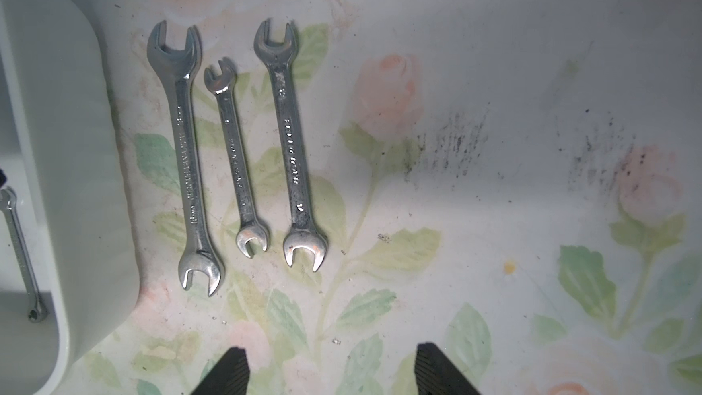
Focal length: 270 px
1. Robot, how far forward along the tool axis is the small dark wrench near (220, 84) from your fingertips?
About 0.128 m, forward only.
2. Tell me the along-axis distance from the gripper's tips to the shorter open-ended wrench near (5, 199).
Roughly 0.119 m ahead of the tips.
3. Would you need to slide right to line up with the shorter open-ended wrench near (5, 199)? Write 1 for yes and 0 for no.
0
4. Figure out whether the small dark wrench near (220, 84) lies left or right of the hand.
I'd say left.
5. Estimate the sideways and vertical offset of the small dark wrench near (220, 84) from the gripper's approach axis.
It's 0.068 m to the left and 0.071 m up in the gripper's frame.
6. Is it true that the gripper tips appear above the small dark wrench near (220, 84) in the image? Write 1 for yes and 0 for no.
0.
